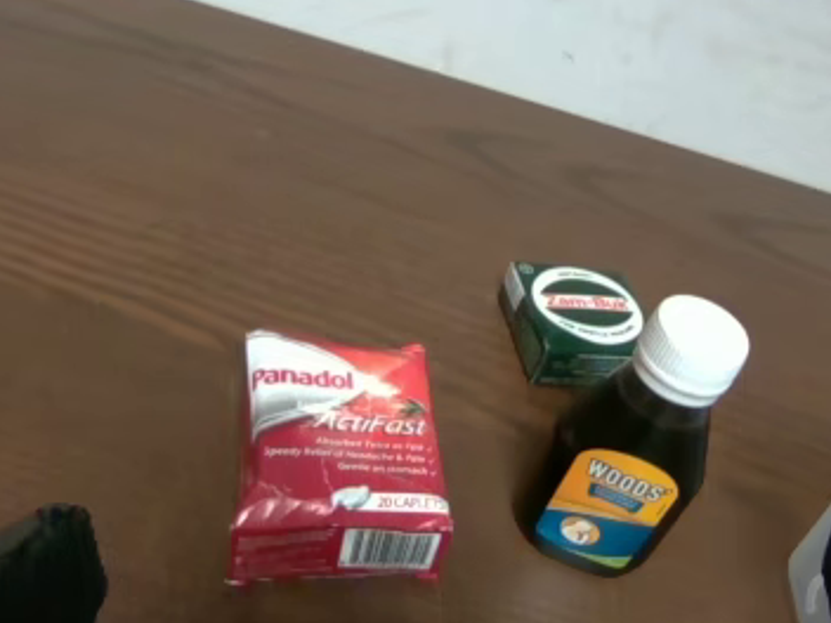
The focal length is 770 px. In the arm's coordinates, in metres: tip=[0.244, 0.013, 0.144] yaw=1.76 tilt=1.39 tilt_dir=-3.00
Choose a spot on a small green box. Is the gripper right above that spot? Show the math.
Small green box: pixel (572, 312)
Where the gripper would land: below the image
Error right in the image ≈ 0.096 m
Error up in the image ≈ 0.221 m
Image right, in the arm's axes = (cos(yaw), sin(yaw)) = (cos(1.76), sin(1.76)) = (-0.188, 0.982)
Image up, in the arm's axes = (-sin(yaw), cos(yaw)) = (-0.982, -0.188)
Move = error right × image right + error up × image up = 0.096 × (-0.188, 0.982) + 0.221 × (-0.982, -0.188) = (-0.235, 0.053) m
Target = tip + move = (0.244, 0.013) + (-0.235, 0.053) = (0.009, 0.066) m
Length of the move = √((-0.235)² + 0.053²) = 0.241 m
Lined up (within 0.02 m)? 0.241 ≥ 0.02, so no
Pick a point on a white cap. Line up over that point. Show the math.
White cap: pixel (692, 340)
Where the gripper would land: below the image
Error right in the image ≈ 0.088 m
Error up in the image ≈ 0.112 m
Image right, in the arm's axes = (cos(yaw), sin(yaw)) = (cos(1.76), sin(1.76)) = (-0.188, 0.982)
Image up, in the arm's axes = (-sin(yaw), cos(yaw)) = (-0.982, -0.188)
Move = error right × image right + error up × image up = 0.088 × (-0.188, 0.982) + 0.112 × (-0.982, -0.188) = (-0.127, 0.065) m
Target = tip + move = (0.244, 0.013) + (-0.127, 0.065) = (0.117, 0.078) m
Length of the move = √((-0.127)² + 0.065²) = 0.143 m
Already lined up (within 0.02 m)? 0.143 ≥ 0.02, so no
